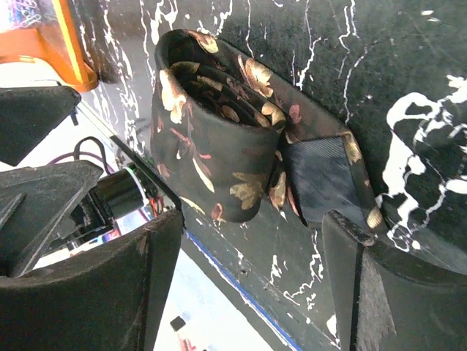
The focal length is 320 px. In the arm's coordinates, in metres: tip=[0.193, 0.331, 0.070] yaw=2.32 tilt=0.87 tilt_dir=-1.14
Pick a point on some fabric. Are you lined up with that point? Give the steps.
Fabric: pixel (241, 130)
Where the gripper would land if lowered vertically: (319, 174)
Offset right in the picture ≈ -0.016 m
Offset up in the picture ≈ 0.034 m
Picture right, in the arm's axes = (cos(yaw), sin(yaw)) = (cos(2.32), sin(2.32)) = (-0.681, 0.732)
Picture up, in the arm's axes = (-sin(yaw), cos(yaw)) = (-0.732, -0.681)
Move = offset right · picture right + offset up · picture up = -0.016 · (-0.681, 0.732) + 0.034 · (-0.732, -0.681) = (-0.014, -0.035) m
New position = tip + move = (0.193, 0.331) + (-0.014, -0.035) = (0.179, 0.296) m
Length of the move = √((-0.014)² + (-0.035)²) = 0.038 m
Lined up (within 0.02 m)? 0.038 ≥ 0.02, so no
